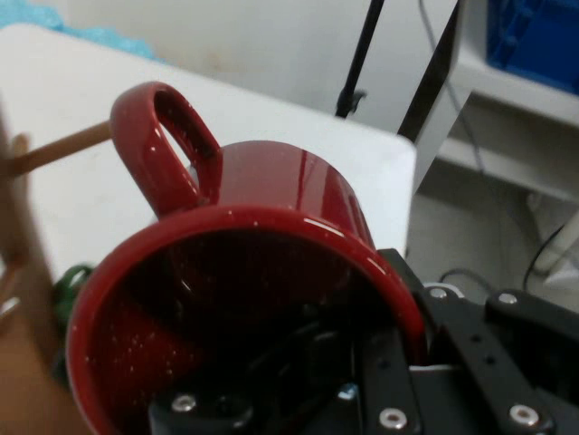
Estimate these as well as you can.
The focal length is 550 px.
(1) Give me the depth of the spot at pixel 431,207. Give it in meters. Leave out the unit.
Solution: 1.45
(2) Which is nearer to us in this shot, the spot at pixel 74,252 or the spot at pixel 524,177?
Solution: spot at pixel 74,252
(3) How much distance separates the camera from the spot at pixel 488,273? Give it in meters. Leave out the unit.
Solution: 1.35
